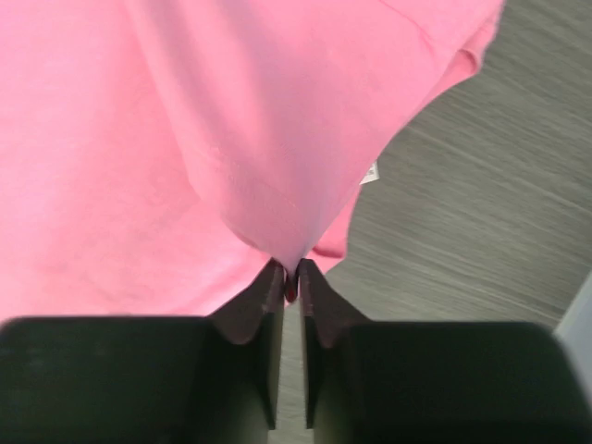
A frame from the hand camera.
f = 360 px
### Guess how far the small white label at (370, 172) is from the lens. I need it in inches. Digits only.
10.0

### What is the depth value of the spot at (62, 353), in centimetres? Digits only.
3.3

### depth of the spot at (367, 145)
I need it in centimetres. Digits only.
23.7

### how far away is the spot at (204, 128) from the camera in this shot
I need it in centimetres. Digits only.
22.1

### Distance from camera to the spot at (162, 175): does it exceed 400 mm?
Nope

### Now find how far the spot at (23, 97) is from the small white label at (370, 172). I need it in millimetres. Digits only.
224

